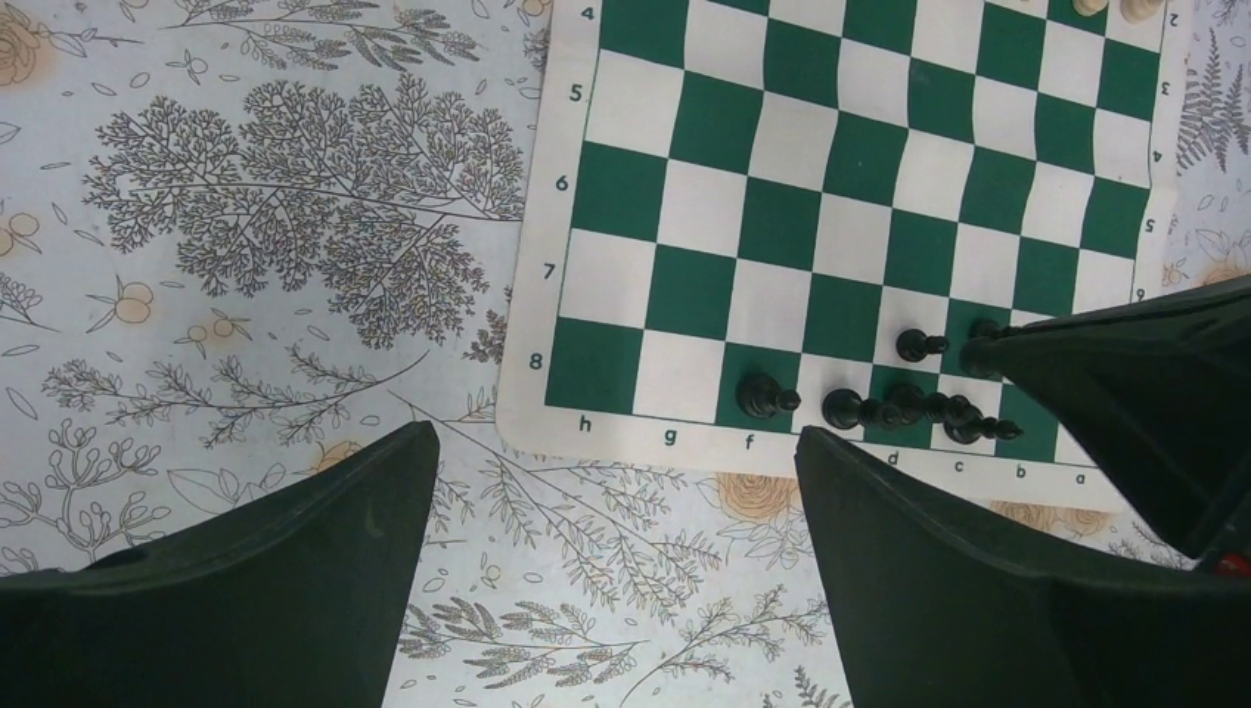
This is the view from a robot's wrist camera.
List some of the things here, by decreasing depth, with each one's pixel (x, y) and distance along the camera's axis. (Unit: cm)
1. black chess piece: [913, 345]; 29.2 cm
2. black chess piece: [915, 404]; 28.5 cm
3. black chess piece: [992, 428]; 28.4 cm
4. green white chessboard: [741, 214]; 28.0 cm
5. black chess piece: [843, 409]; 28.0 cm
6. black chess piece: [759, 396]; 27.1 cm

